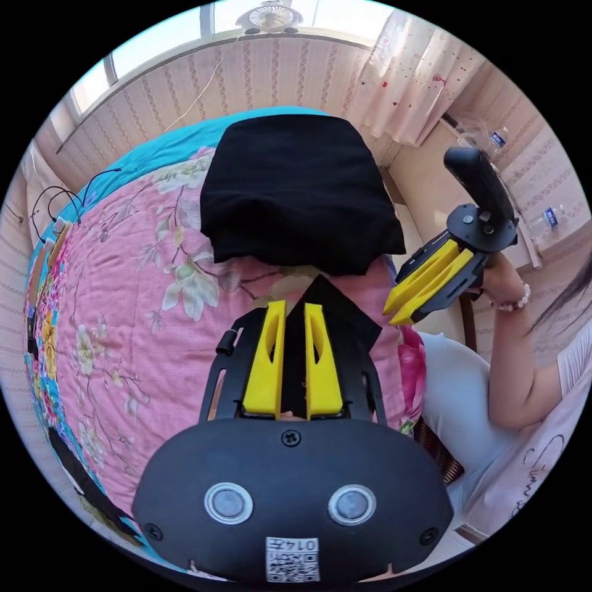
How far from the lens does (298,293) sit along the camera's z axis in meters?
0.242

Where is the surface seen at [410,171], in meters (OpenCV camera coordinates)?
(0.916, -1.074, 0.992)

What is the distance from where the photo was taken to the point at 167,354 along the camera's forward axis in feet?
0.708

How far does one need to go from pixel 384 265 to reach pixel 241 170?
0.274m

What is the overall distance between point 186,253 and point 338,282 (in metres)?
0.250

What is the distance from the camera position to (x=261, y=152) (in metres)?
0.217

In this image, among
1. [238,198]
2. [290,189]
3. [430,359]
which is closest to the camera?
[238,198]

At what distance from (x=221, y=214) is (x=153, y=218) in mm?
242

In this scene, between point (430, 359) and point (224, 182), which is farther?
point (430, 359)

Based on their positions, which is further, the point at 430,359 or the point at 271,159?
the point at 430,359

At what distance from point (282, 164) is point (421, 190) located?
140.5cm

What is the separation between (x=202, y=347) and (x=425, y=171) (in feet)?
5.383

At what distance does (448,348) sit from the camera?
0.896ft

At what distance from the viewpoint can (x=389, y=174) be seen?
3.981 ft

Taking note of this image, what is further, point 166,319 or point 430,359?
point 430,359

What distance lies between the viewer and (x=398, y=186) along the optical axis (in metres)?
1.196

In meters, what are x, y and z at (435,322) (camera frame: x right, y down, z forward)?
(0.959, 0.143, 0.988)

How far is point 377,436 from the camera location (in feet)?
0.147

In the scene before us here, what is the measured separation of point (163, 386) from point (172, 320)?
109 mm

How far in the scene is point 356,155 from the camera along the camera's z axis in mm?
244

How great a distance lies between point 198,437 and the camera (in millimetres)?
42

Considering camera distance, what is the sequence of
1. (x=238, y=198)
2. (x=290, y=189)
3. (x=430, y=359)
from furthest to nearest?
(x=430, y=359), (x=290, y=189), (x=238, y=198)

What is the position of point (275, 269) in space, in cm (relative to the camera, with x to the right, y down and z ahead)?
(-3.4, -4.9, 25.0)
